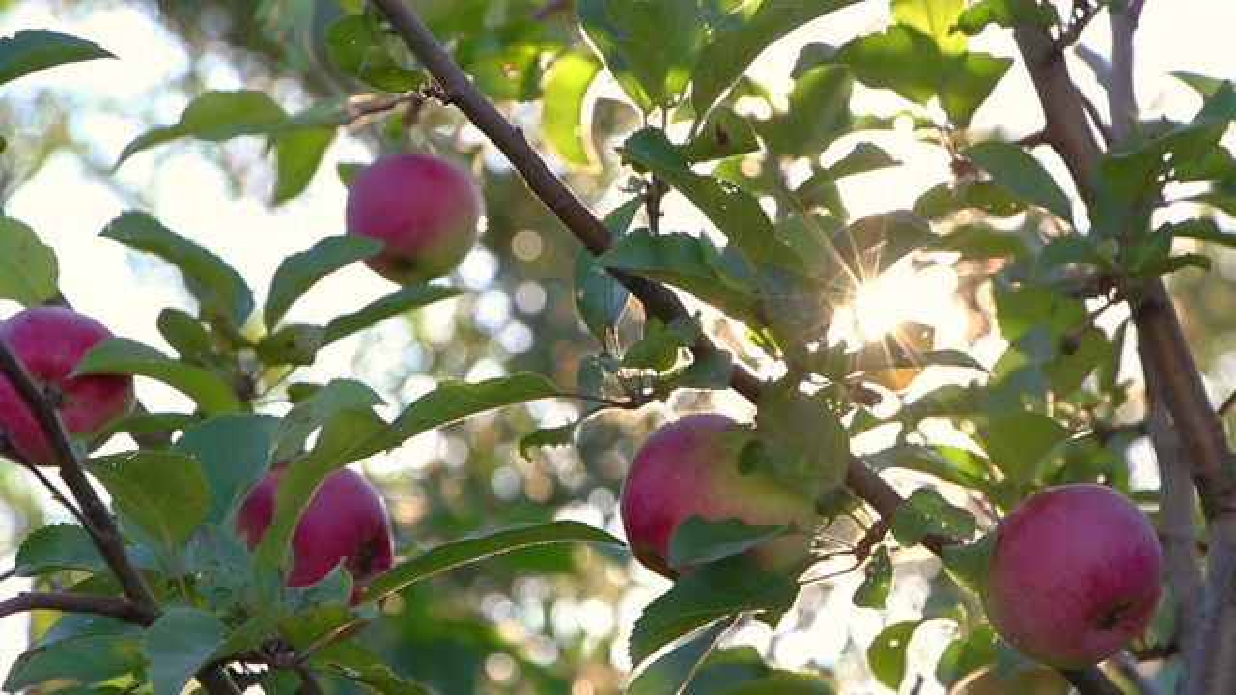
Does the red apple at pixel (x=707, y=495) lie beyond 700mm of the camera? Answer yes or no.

yes

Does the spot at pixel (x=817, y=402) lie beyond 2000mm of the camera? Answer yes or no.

no

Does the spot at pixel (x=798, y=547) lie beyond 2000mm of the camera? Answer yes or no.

no

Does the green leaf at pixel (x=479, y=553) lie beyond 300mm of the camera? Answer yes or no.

yes

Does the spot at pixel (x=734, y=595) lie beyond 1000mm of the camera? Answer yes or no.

no

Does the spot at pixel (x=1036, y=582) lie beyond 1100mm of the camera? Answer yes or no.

no

